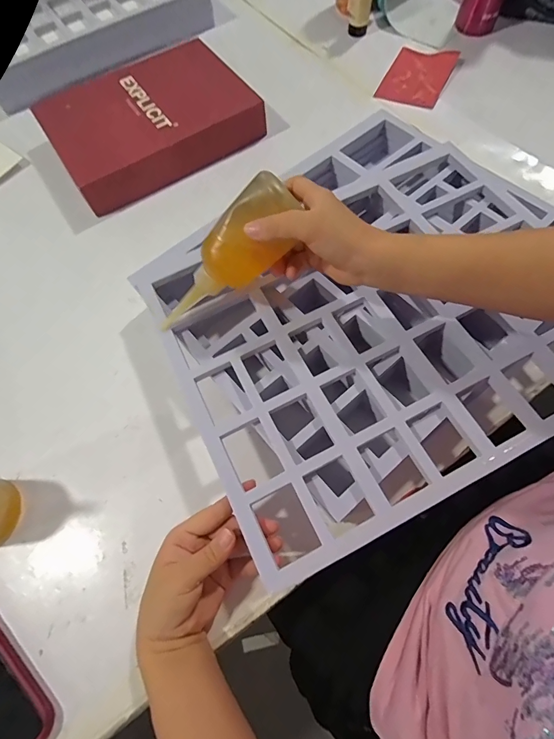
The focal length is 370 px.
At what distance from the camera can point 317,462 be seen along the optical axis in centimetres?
32.4

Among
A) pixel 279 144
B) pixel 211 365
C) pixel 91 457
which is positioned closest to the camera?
pixel 211 365

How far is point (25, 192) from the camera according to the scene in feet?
1.919

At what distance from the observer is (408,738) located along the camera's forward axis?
0.317m

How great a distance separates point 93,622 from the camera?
1.119ft

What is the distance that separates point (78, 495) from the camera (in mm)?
393

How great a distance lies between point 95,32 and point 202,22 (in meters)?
0.206

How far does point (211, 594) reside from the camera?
0.328 metres

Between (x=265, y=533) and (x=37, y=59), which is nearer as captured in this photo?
(x=265, y=533)

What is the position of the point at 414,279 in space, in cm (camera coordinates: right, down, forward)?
(11.4, -7.5, 31.3)

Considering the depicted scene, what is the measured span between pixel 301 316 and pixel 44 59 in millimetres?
699

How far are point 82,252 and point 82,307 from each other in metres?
0.086

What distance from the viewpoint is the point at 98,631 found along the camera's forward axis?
0.337m

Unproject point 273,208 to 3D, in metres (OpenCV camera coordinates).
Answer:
(-0.003, -0.135, 0.314)

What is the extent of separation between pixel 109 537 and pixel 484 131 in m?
0.747

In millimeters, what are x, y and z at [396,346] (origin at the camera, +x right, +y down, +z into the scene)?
(115, -22, 363)

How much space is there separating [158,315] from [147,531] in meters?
0.220

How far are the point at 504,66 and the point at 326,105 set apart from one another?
309 mm

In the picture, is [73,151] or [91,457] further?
[73,151]

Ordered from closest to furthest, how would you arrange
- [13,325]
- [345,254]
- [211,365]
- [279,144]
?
[345,254] < [211,365] < [13,325] < [279,144]

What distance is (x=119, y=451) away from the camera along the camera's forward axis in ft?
1.349

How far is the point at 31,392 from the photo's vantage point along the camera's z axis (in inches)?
18.53
